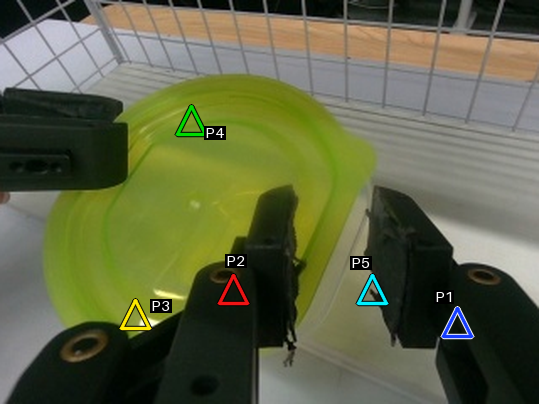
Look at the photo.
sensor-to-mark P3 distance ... 9.9cm
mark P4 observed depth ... 14.5cm
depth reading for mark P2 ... 6.6cm
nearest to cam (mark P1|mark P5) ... Mark P1
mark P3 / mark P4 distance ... 7.7cm
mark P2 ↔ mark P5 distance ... 10.8cm
